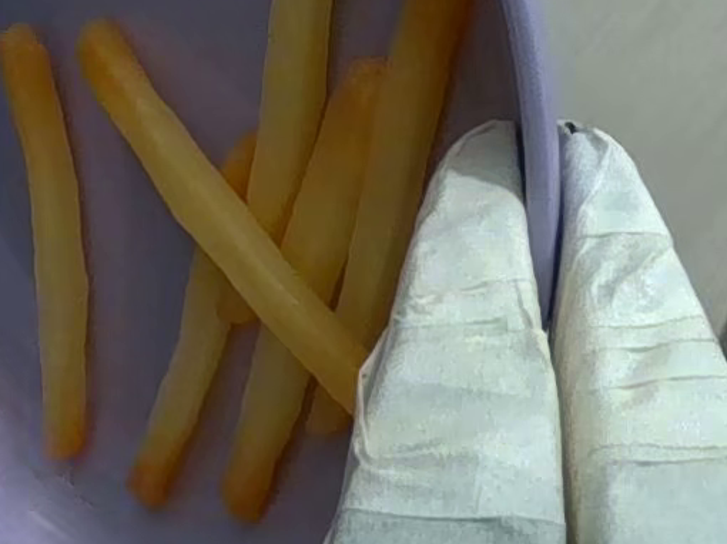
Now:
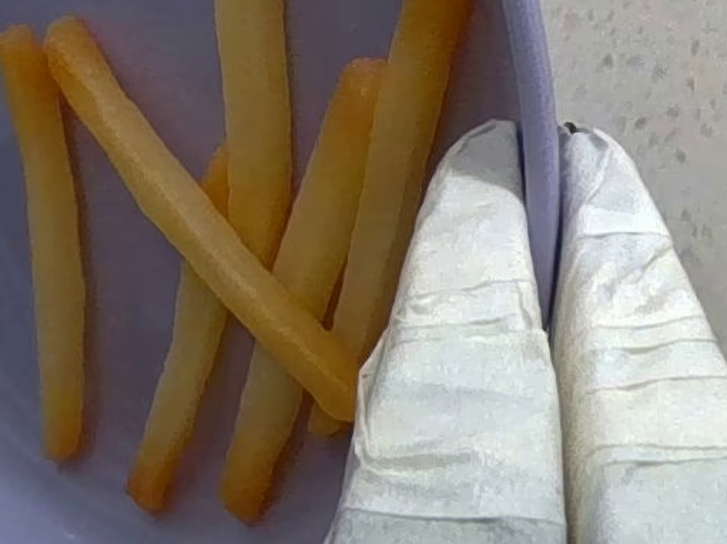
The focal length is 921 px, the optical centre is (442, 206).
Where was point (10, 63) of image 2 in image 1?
moved
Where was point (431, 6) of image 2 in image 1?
moved
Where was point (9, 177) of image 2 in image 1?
moved
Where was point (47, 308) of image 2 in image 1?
moved
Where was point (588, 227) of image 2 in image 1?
on the gripper
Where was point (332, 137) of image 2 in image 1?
moved
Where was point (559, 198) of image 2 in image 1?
on the gripper
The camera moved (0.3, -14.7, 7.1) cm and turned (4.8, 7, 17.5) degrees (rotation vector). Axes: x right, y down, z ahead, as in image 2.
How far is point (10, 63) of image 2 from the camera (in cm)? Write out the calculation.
In image 1: it moved, so can't triangulate
Estimated depth ≈ 17.8 cm
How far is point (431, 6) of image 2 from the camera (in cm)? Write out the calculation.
In image 1: it moved, so can't triangulate
Estimated depth ≈ 13.9 cm
